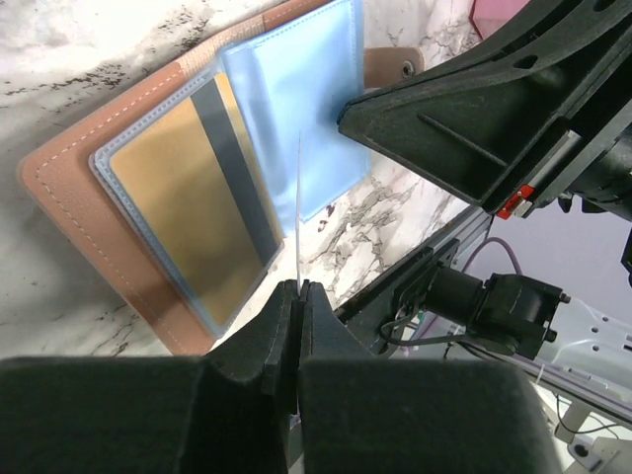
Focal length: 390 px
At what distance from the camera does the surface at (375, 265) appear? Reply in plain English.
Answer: The distance from the camera to the surface at (375, 265) is 34.6 cm.
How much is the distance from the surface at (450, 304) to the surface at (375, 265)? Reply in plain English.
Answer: The distance separating the surface at (450, 304) and the surface at (375, 265) is roughly 16.4 cm.
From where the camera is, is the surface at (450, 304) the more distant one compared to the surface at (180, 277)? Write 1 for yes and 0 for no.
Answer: 1
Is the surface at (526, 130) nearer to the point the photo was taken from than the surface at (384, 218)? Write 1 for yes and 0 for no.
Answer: 1
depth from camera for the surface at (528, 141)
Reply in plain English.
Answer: The range from the camera to the surface at (528, 141) is 17.5 cm.
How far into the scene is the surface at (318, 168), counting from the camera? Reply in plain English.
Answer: From the viewpoint of this photo, the surface at (318, 168) is 19.3 cm away.
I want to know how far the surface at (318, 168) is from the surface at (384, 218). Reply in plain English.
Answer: From the surface at (318, 168) to the surface at (384, 218) it is 14.3 cm.
